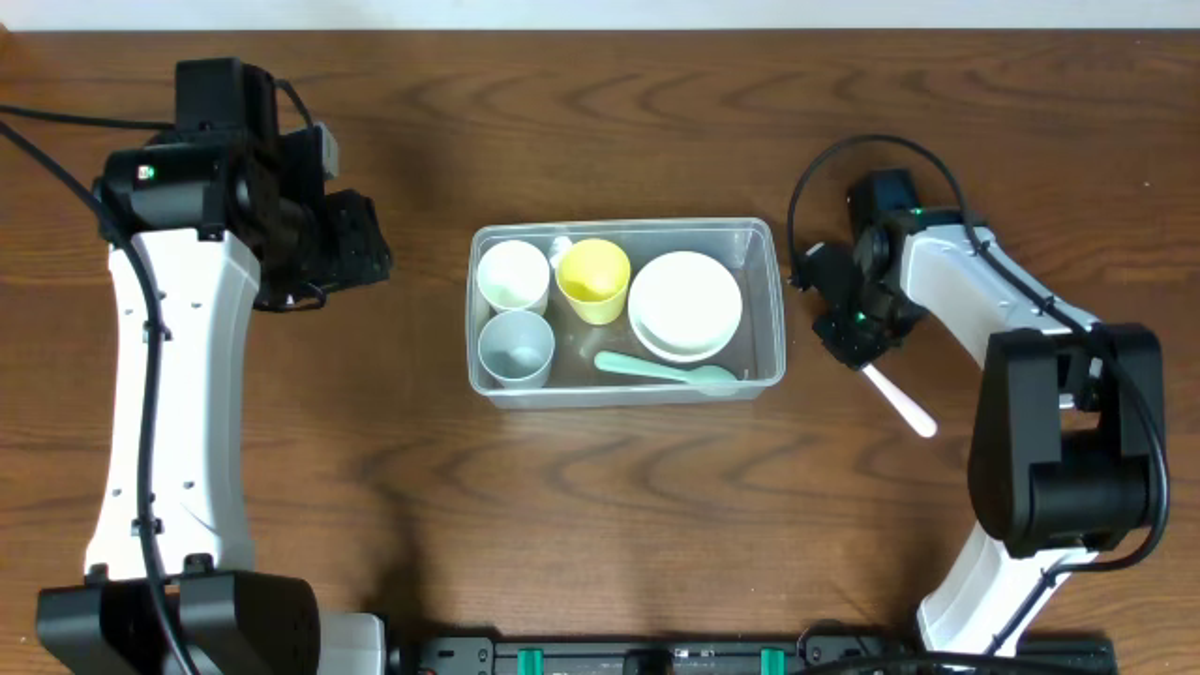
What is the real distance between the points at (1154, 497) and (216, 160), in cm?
55.8
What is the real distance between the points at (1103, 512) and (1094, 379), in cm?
8.2
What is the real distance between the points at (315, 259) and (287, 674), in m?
0.291
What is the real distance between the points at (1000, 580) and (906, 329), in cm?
33.5
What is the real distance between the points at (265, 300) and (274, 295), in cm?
0.9
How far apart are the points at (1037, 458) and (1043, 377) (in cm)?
4.6
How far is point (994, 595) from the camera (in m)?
0.576
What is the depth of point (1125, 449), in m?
0.488
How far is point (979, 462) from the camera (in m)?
0.530
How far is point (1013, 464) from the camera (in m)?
0.488
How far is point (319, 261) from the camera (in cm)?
61.6
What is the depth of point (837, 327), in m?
0.851
